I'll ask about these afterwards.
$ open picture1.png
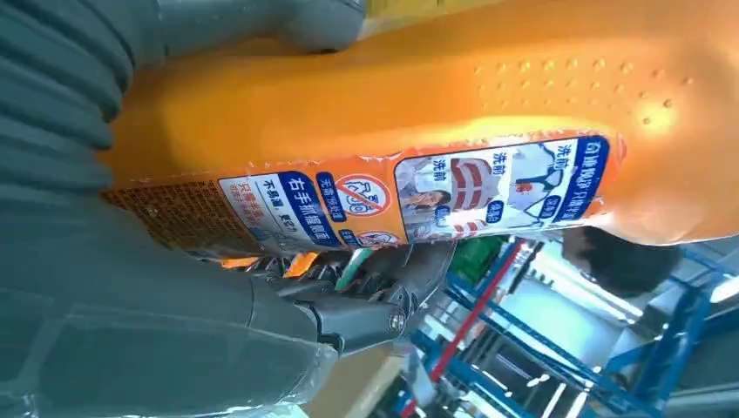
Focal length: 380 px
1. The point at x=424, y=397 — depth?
42.9 inches
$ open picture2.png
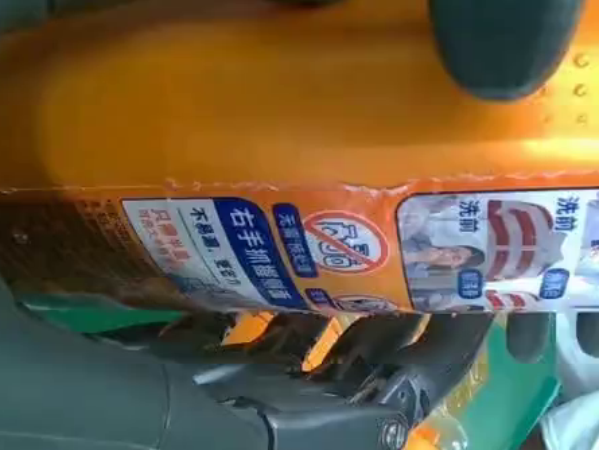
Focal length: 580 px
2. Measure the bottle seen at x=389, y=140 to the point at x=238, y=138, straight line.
1.1 inches
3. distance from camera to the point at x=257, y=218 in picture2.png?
4.4 inches
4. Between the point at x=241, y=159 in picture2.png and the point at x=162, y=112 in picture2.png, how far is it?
0.7 inches
